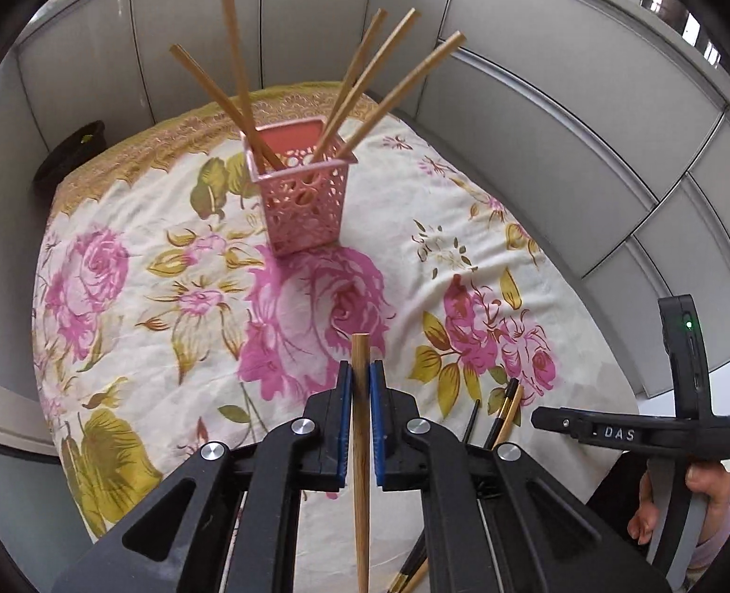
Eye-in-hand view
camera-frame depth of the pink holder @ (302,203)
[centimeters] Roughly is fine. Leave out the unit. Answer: 22
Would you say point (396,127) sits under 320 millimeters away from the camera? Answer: No.
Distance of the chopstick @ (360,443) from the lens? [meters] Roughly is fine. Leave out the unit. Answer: 0.12
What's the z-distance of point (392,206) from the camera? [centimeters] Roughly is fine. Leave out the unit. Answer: 32
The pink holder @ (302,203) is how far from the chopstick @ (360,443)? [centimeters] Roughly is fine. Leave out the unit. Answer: 18
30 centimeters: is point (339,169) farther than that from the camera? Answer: No.
